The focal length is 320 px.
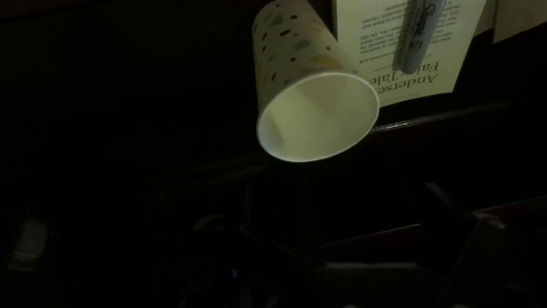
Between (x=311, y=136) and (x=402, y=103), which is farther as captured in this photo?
(x=402, y=103)

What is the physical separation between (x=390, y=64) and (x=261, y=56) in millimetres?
150

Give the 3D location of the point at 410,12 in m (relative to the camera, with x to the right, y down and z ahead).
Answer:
(0.116, -0.120, 0.268)

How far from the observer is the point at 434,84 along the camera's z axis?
0.342 m

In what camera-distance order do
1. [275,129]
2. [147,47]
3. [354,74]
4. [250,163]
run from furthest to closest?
[250,163] → [147,47] → [275,129] → [354,74]

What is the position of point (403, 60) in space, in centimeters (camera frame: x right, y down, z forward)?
(12.2, -8.8, 29.7)

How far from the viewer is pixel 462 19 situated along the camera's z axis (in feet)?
0.917

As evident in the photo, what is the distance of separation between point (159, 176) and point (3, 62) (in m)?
0.204

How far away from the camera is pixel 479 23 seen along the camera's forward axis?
31.0cm

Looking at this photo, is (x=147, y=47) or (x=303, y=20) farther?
(x=147, y=47)

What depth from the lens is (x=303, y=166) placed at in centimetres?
46.0

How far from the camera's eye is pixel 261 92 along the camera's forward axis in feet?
0.695

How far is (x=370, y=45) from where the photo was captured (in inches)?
11.38

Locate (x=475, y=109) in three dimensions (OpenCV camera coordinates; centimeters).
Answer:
(27.4, -6.1, 42.7)

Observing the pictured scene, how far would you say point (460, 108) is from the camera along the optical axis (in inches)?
16.62

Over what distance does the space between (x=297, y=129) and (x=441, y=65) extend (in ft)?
0.610

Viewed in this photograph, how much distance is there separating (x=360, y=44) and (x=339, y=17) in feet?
0.125

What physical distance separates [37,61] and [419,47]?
320 mm

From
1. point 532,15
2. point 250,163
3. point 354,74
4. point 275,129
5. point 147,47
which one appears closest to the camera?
point 354,74

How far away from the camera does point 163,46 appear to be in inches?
10.59

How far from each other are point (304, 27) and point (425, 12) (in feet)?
0.344

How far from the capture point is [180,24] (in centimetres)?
25.6

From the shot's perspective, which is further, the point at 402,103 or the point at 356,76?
the point at 402,103
